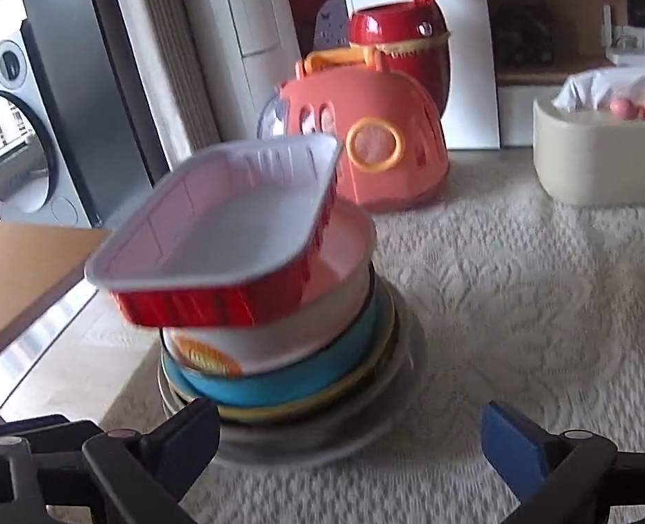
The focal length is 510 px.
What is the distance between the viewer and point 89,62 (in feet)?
4.720

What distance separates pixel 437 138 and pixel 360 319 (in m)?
0.344

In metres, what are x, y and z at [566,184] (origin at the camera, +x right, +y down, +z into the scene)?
(0.258, -0.085, 0.503)

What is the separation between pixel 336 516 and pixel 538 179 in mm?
465

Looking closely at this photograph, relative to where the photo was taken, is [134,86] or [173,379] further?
[134,86]

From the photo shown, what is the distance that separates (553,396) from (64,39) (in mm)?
1690

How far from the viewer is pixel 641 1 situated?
146.6cm

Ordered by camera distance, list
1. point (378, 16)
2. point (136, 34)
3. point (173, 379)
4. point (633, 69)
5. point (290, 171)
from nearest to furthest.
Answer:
1. point (173, 379)
2. point (290, 171)
3. point (633, 69)
4. point (378, 16)
5. point (136, 34)

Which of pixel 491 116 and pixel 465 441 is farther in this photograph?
pixel 491 116

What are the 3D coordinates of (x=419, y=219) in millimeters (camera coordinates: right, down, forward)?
(106, -47, 557)

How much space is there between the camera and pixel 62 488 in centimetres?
7.6

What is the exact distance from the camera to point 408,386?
0.988 ft

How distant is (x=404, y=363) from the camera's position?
0.304 m

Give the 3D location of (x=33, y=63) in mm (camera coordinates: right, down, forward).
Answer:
(-993, -685, 1478)

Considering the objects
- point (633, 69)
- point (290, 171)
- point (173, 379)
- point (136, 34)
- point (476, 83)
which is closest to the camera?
point (173, 379)

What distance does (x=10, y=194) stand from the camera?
1874mm

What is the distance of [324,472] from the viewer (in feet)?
1.029

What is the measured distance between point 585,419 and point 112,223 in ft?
5.964

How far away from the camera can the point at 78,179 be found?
1722 mm

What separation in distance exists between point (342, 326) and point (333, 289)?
0.086 feet

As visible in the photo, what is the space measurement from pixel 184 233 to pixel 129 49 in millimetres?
1398

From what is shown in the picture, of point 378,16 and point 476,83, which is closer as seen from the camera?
point 378,16

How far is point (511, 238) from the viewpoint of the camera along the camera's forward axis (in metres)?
0.490
